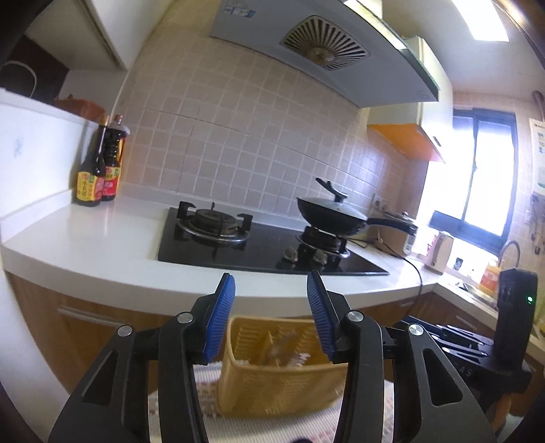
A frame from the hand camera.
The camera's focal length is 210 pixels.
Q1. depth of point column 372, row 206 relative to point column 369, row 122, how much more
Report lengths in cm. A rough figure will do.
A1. 20 cm.

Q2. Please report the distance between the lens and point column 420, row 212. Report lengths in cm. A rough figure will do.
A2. 120 cm.

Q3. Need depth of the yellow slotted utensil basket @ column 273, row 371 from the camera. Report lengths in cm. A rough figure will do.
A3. 15 cm.

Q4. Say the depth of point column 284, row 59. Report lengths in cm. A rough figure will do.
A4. 72 cm.

